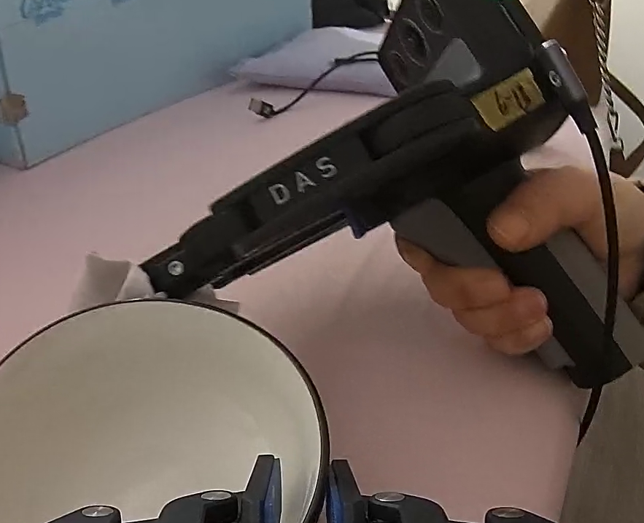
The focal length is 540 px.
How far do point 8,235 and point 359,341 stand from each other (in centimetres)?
27.9

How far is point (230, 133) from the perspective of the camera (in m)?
0.504

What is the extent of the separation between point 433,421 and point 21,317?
9.02 inches

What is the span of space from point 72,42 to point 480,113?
0.442 metres

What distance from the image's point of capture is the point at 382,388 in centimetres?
23.0

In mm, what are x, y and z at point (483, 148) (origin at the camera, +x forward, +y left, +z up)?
(184, -56, 41)

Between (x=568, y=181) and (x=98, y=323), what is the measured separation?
0.178 m

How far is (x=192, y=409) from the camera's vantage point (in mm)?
166

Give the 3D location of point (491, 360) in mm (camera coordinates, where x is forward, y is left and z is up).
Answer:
(244, -80, -45)

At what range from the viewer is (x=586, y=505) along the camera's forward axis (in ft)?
2.995

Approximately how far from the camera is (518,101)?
0.591ft

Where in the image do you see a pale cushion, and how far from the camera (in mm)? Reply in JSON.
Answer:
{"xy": [308, 64], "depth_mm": 609}

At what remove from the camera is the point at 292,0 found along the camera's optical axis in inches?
28.05

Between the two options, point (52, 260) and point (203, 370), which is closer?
point (203, 370)

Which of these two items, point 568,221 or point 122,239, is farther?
point 122,239

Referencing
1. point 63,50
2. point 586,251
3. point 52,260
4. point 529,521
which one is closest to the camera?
point 529,521

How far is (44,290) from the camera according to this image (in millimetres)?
298

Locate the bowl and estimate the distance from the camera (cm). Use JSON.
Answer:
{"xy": [131, 412], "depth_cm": 16.6}

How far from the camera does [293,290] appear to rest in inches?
11.50
